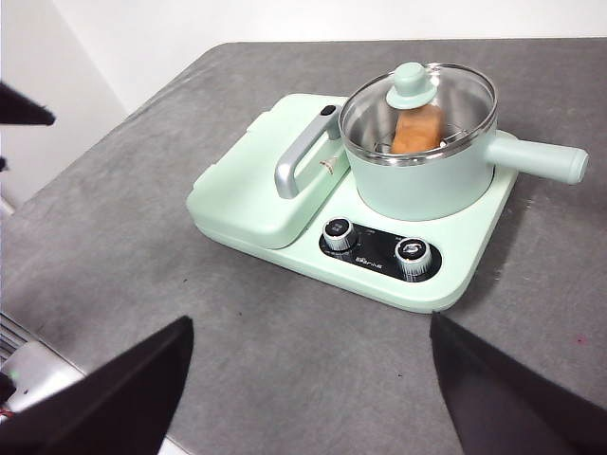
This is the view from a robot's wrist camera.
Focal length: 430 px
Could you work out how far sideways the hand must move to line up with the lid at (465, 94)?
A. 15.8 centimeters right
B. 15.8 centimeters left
A
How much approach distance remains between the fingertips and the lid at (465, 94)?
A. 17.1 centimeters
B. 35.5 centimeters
B
